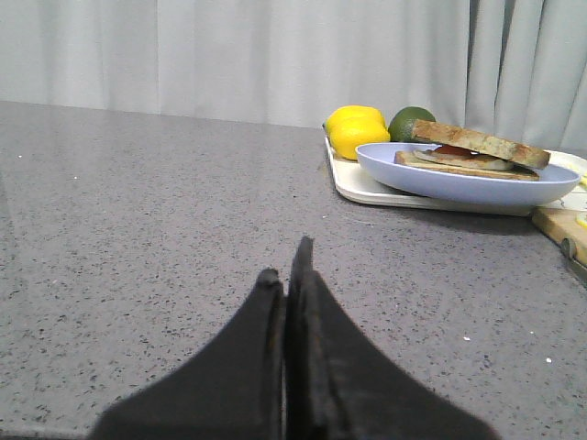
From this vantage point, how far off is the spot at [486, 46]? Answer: 73.0 centimeters
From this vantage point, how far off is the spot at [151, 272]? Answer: 30.1 centimeters
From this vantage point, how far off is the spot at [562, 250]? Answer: 38.0 centimeters
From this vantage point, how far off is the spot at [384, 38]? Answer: 72.9 centimeters
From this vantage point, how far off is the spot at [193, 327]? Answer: 25.2 centimeters
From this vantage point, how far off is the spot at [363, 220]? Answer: 41.2 centimeters
